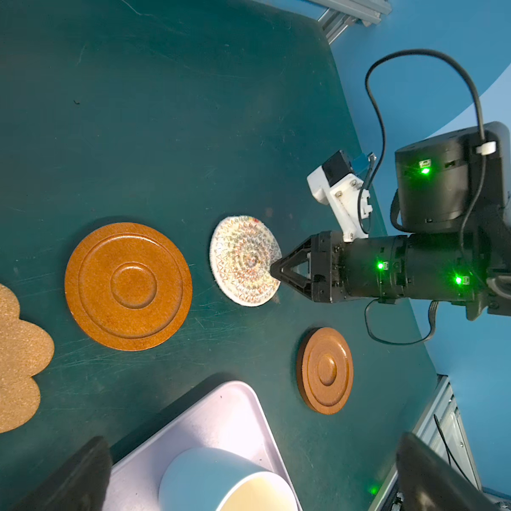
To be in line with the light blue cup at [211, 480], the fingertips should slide 28 mm to the left.
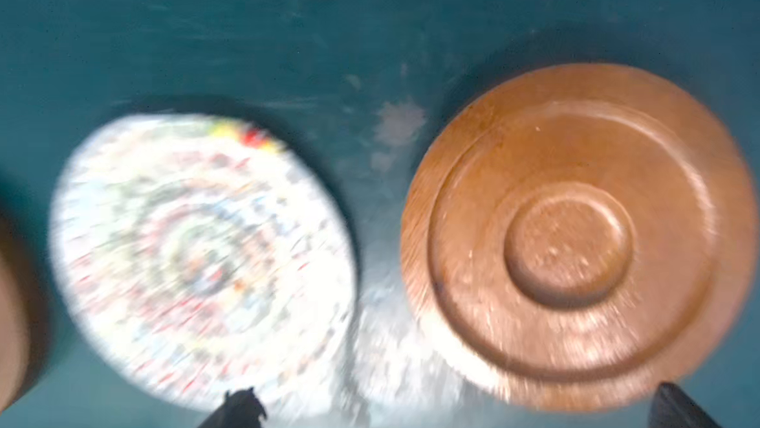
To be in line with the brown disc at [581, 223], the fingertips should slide 45 mm to the right.
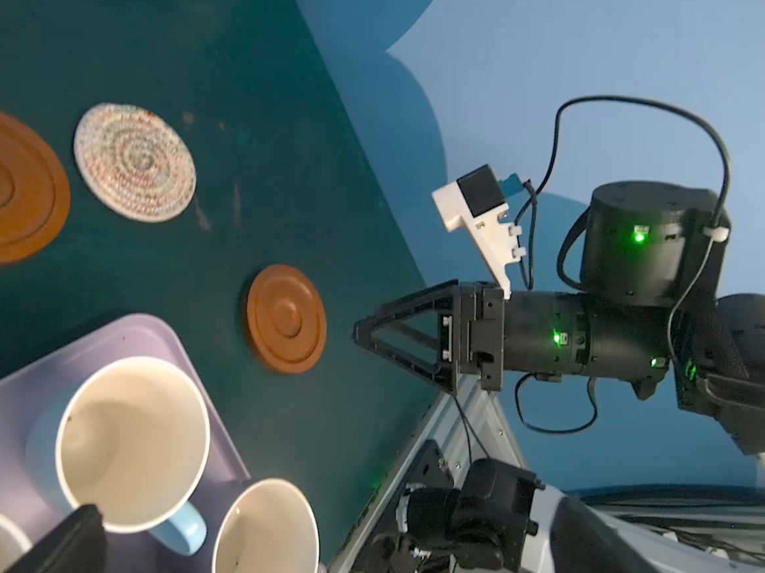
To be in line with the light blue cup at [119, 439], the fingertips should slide 146 mm to the left.
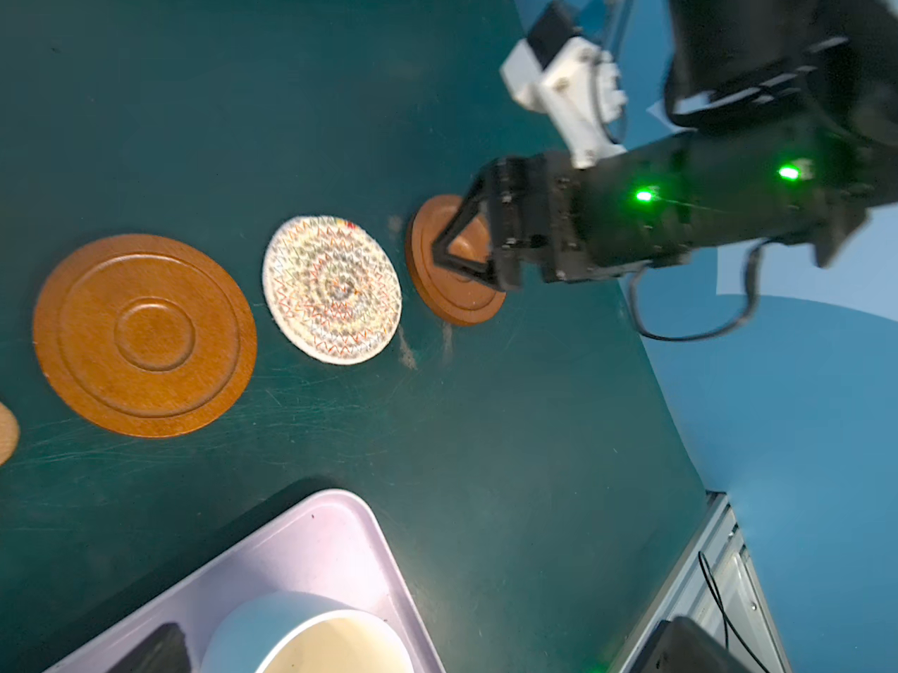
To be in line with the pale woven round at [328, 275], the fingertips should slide 64 mm to the left.
